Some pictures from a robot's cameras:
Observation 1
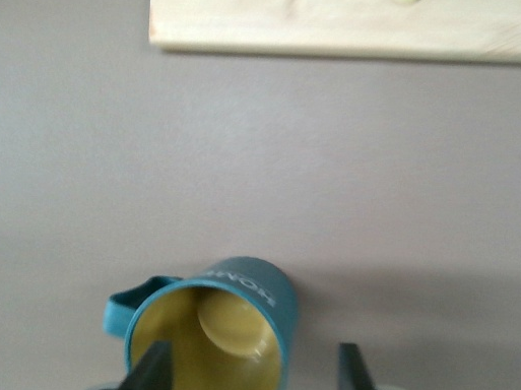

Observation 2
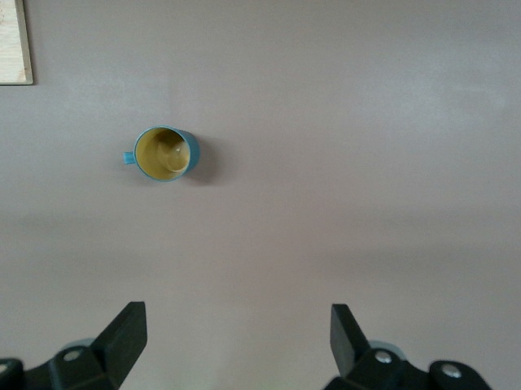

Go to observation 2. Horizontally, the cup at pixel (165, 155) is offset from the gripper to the left.
